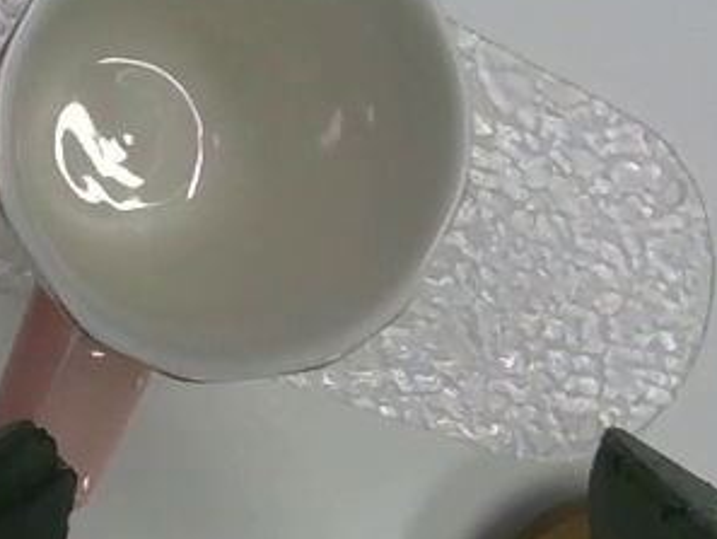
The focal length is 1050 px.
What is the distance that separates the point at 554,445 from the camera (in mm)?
346

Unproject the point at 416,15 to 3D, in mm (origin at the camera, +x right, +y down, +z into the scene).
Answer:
(10, -44, 187)

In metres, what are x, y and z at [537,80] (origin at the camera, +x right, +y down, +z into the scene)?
(0.056, -0.058, 0.330)

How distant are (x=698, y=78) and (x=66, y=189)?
0.699ft

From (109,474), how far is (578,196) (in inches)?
6.67

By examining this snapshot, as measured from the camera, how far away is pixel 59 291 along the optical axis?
16.7 cm

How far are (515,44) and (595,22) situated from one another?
30 mm

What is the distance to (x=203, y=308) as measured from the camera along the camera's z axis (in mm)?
198

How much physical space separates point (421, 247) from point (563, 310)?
0.162m

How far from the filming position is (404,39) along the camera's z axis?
0.190m

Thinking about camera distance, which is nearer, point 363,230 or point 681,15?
point 363,230

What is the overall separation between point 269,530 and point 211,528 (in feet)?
0.059

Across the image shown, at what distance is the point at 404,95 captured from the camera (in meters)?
0.193

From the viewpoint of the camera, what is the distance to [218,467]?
11.81 inches

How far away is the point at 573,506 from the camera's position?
0.327m

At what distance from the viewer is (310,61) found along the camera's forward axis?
19.6cm

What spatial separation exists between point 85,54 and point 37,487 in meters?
0.155

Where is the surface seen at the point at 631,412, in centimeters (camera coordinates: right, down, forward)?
(9.4, 4.9, 35.8)

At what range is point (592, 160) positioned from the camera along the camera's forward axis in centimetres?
34.1
